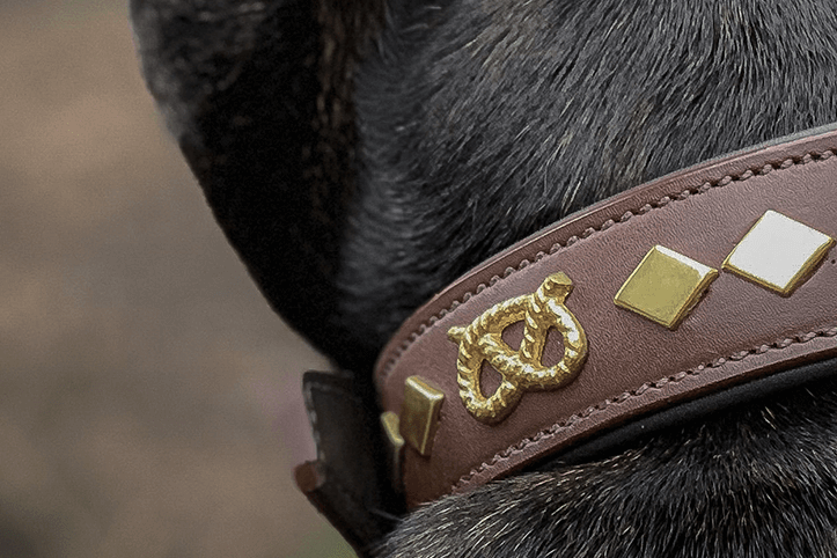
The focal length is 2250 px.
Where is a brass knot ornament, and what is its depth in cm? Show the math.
Pixel: (520, 357)
Endpoints: (463, 403), (572, 287)
Size in pixels = √((572 - 463)² + (403 - 287)²) = 159 px
Physical size ≈ 2.8 cm
Depth = focal length × physical size / size in pixels = 2250 × 2.8 / 159 = 39.6 cm
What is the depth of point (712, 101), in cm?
40.2
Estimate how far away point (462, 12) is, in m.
0.433
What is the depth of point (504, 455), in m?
0.395
